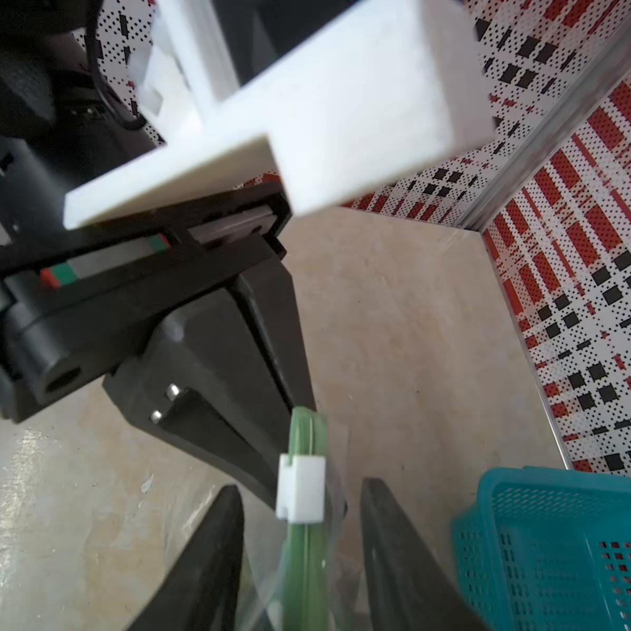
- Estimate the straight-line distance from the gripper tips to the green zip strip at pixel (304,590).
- 1.6 centimetres.
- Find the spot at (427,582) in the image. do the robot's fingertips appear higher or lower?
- Higher.
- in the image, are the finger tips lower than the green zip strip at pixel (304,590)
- No.
